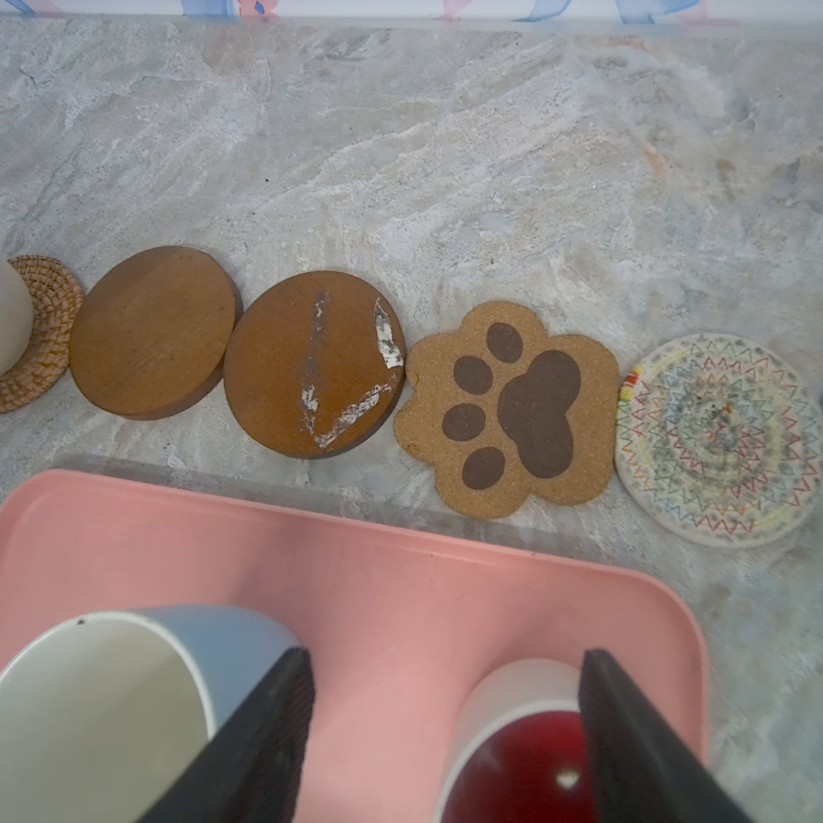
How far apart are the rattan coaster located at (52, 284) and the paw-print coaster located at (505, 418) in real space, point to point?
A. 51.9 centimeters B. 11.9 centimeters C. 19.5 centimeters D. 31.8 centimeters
D
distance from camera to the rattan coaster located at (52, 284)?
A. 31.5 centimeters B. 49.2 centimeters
A
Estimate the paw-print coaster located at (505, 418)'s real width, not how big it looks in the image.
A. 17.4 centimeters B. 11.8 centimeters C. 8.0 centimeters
B
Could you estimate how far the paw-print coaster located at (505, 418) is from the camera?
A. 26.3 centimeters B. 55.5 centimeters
A
